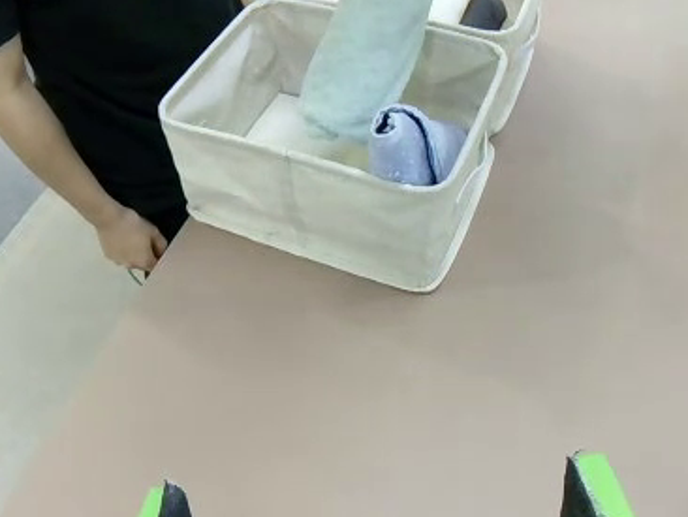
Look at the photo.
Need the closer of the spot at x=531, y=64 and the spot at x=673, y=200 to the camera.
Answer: The spot at x=673, y=200
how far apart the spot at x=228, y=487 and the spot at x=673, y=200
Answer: Approximately 55.3 centimetres
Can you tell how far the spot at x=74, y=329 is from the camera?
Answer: Approximately 163.8 centimetres
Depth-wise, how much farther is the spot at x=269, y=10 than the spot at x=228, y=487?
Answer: Approximately 17.6 centimetres
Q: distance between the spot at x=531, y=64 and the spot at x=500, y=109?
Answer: Approximately 15.3 centimetres
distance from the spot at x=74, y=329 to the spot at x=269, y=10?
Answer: Approximately 119.7 centimetres
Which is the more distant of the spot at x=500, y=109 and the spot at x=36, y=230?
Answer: The spot at x=36, y=230
